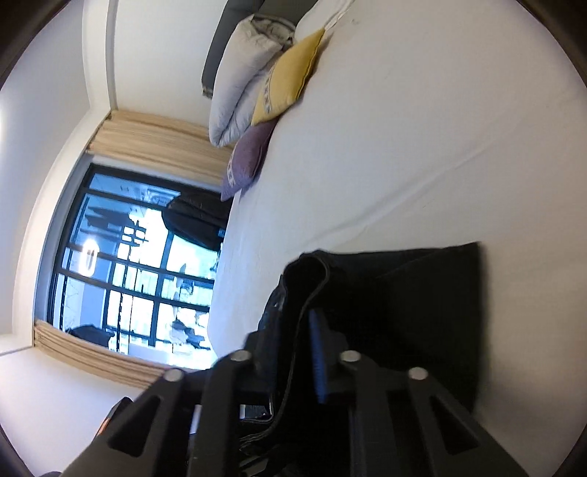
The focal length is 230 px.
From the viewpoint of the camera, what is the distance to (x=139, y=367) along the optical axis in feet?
4.863

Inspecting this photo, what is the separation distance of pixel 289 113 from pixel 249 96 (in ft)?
2.422

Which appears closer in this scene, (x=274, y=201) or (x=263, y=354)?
(x=263, y=354)

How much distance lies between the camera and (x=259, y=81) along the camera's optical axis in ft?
3.701

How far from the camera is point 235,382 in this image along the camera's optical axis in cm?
6.4

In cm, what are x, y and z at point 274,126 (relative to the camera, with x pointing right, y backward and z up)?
(-8.0, -96.3, 61.3)

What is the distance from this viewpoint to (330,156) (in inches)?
15.47

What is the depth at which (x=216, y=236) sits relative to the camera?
1930 millimetres

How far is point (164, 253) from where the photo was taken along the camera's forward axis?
2.441 metres

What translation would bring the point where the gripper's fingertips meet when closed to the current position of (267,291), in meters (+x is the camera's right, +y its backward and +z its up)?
(-0.056, -0.380, -0.050)

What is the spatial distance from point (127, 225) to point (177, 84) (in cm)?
174.4

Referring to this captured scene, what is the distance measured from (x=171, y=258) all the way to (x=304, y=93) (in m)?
2.453

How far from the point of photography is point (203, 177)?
2.178 m

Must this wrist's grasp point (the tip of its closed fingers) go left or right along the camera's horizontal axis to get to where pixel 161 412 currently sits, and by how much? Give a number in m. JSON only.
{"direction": "left", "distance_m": 0.040}

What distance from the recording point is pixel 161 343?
2716 millimetres

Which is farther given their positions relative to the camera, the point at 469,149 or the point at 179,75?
the point at 179,75

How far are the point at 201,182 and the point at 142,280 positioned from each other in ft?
4.566

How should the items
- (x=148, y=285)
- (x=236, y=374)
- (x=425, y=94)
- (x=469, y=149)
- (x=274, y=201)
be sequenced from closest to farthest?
(x=236, y=374) < (x=469, y=149) < (x=425, y=94) < (x=274, y=201) < (x=148, y=285)

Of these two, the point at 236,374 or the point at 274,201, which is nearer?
the point at 236,374

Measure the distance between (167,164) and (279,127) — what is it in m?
1.777

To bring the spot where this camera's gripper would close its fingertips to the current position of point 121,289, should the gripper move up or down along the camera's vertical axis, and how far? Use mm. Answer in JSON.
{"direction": "down", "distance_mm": 388}

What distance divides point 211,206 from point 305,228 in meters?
1.704

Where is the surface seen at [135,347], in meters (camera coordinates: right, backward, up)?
(-2.287, -2.502, -1.380)

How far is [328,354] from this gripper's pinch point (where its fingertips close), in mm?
54

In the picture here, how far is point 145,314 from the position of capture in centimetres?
256.9

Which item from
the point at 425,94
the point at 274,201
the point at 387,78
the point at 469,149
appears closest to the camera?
the point at 469,149

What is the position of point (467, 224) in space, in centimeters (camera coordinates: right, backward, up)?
(14.2, -14.0, 2.3)
